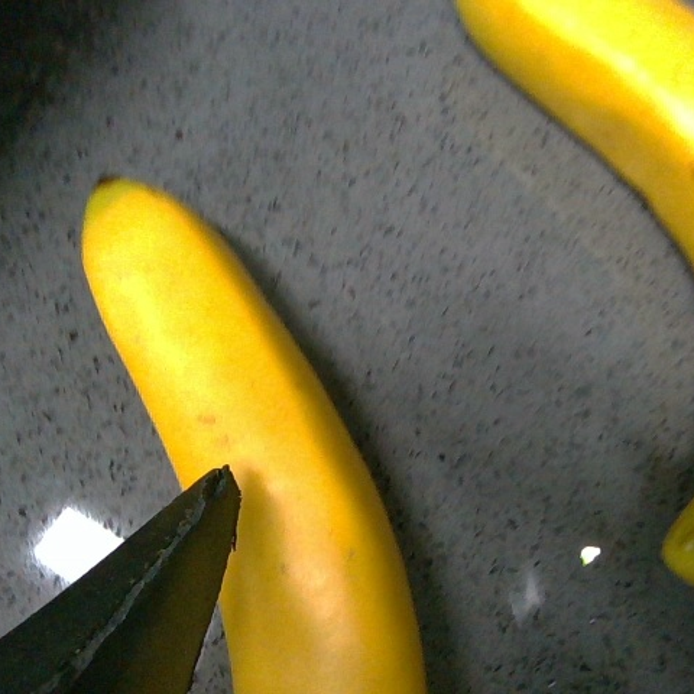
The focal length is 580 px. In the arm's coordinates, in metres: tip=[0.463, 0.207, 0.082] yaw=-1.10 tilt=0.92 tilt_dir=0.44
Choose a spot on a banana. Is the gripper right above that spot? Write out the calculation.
Banana: at (314, 599)
Spot straight below the gripper: (425, 518)
Error right in the picture: about -0.023 m
Error up in the picture: about -0.020 m
Picture right, in the arm's axes = (cos(yaw), sin(yaw)) = (cos(-1.10), sin(-1.10)) = (0.454, -0.891)
Picture up, in the arm's axes = (-sin(yaw), cos(yaw)) = (0.891, 0.454)
Move = error right * picture right + error up * picture up = -0.023 * (0.454, -0.891) + (-0.020) * (0.891, 0.454) = (-0.028, 0.011) m
Target = tip + move = (0.463, 0.207) + (-0.028, 0.011) = (0.435, 0.218) m
Distance to move = sqrt((-0.028)^2 + 0.011^2) = 0.030 m
Lined up (within 0.02 m)? 0.030 >= 0.02, so no
